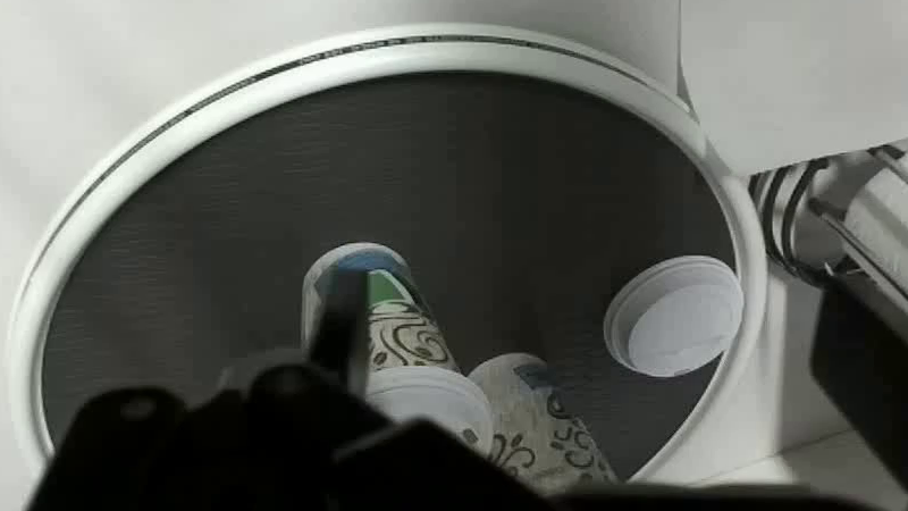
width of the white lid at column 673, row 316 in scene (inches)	3.5
